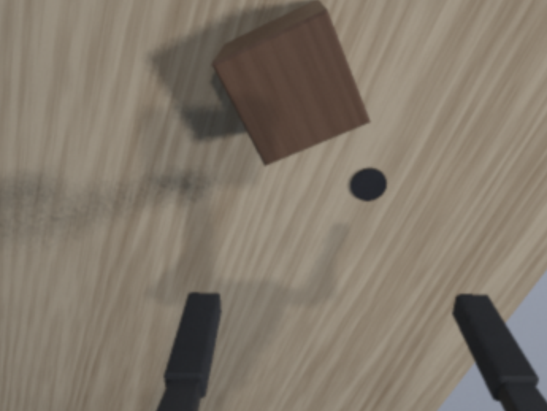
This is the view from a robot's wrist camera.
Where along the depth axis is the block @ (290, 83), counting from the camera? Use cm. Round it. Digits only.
16

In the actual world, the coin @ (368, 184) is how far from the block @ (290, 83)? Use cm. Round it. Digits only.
9

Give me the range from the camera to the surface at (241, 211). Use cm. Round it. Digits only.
25

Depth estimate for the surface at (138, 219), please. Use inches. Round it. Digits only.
10

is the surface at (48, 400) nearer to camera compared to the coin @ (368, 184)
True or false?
False.

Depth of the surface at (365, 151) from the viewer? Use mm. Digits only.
228

